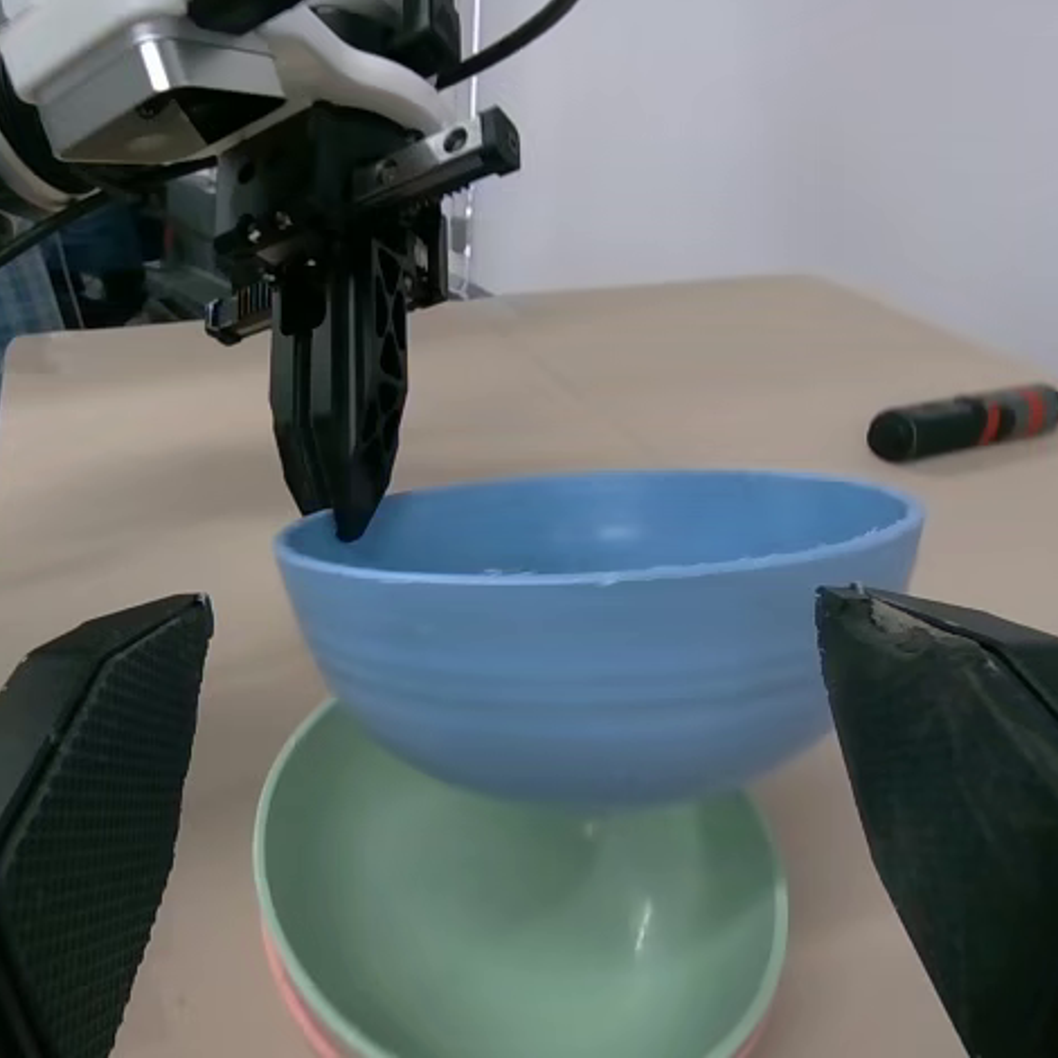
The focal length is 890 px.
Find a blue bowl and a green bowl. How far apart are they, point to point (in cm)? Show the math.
Blue bowl: at (604, 608), depth ≈ 14.8 cm
Green bowl: at (514, 921), depth ≈ 27.0 cm
Offset across the image ≈ 10.8 cm
Depth offset = 27.0 - 14.8 = 12.2 cm
Distance = sqrt(offset across the image^2 + depth offset^2) = sqrt(10.8^2 + 12.2^2) = 16.3 cm
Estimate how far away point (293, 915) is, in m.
0.23
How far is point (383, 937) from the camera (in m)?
0.25
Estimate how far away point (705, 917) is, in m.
0.24
